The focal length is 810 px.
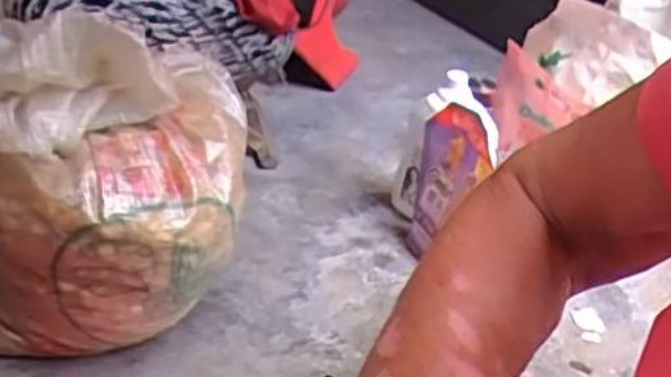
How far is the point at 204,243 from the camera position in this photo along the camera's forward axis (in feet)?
3.090

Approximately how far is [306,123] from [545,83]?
1.717 feet

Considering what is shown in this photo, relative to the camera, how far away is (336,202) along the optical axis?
4.788 ft

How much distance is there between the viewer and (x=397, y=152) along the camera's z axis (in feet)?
5.288

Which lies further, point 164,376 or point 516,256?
point 164,376

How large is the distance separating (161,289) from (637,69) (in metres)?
0.813

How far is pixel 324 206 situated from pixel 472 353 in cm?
112.5

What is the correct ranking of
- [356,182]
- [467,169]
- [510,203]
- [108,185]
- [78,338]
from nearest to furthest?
[510,203]
[108,185]
[78,338]
[467,169]
[356,182]

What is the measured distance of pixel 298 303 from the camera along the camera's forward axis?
120.3 centimetres

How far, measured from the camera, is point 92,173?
859 millimetres

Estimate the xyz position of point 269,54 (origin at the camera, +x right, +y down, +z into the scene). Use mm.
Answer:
(-107, -217, 1323)

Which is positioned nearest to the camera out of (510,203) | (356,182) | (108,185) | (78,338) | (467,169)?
(510,203)

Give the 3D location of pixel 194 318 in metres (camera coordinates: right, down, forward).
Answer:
(-0.203, 0.187, 1.170)

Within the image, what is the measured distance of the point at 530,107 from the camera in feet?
4.531

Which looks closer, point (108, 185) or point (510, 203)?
point (510, 203)

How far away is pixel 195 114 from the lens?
3.221 ft

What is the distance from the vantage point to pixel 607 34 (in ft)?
4.555

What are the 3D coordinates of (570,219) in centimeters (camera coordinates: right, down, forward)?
(10.2, 1.3, 35.2)

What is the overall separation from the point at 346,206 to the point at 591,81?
1.543 feet

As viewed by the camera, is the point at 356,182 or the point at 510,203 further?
the point at 356,182

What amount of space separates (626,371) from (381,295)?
15.69 inches

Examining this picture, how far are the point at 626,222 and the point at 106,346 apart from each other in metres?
0.820

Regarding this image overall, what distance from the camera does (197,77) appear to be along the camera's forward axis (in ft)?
3.300
